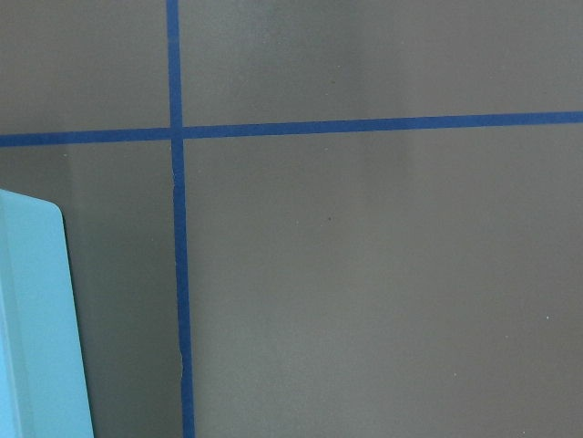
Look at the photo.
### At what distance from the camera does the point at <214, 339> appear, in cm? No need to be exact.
35 cm.

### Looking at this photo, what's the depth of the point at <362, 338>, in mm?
358 mm.

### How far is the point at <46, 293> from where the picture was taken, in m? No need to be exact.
0.30 m.

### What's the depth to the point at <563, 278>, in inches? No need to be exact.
14 in.

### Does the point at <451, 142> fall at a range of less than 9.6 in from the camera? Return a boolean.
False

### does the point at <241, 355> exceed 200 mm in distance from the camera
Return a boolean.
True

